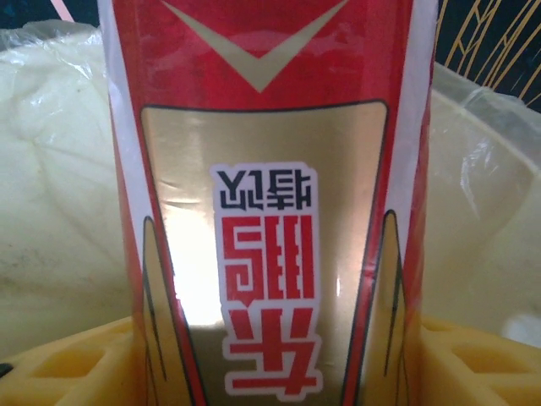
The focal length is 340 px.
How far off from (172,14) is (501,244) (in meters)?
0.12

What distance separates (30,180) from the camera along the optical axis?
16.1 cm

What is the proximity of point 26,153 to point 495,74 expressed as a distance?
1.121ft

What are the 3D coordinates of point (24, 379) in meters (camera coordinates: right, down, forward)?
(-0.044, 0.031, 0.059)

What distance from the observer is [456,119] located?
0.11m

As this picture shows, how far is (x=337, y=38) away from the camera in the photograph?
0.167 ft

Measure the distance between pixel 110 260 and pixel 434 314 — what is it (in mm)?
192

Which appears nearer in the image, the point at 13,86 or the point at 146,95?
the point at 146,95

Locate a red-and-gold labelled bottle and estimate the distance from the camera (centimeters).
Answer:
(270, 212), 5.3 centimeters

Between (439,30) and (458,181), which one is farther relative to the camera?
(439,30)

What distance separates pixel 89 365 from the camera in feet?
0.23

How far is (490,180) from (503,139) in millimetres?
13

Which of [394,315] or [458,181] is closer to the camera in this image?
[394,315]

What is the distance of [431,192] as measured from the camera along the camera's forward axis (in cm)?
12.6

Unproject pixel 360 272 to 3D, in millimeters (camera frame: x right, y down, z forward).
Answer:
(15, 11, 56)

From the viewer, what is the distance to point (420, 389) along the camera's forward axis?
0.07 m

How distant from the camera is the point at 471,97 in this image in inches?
4.13

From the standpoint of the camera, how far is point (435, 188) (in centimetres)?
12.4
